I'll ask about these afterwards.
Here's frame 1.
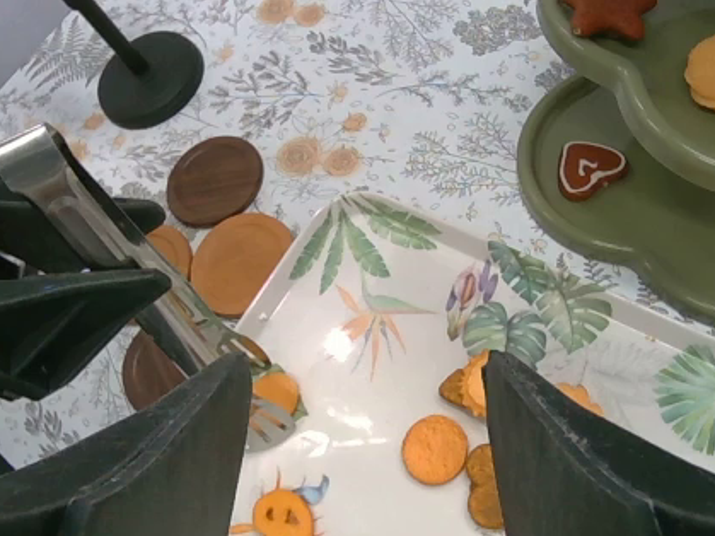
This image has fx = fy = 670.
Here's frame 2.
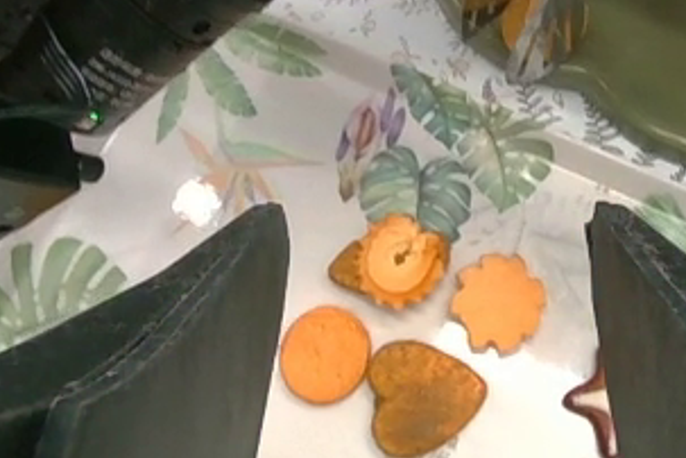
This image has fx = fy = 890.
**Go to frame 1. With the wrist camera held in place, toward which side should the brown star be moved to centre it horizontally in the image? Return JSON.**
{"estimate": "left"}

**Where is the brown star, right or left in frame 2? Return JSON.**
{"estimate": "right"}

